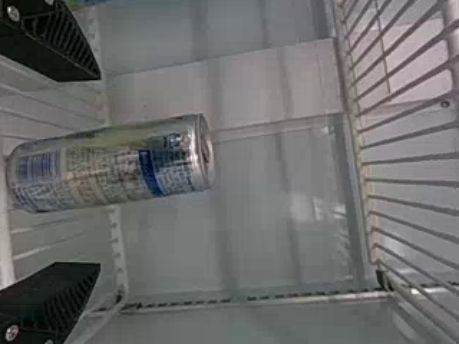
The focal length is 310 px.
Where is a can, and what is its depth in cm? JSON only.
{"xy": [114, 165], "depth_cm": 19.2}
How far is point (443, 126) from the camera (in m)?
0.18
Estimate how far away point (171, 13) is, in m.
0.39
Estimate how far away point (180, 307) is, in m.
0.33
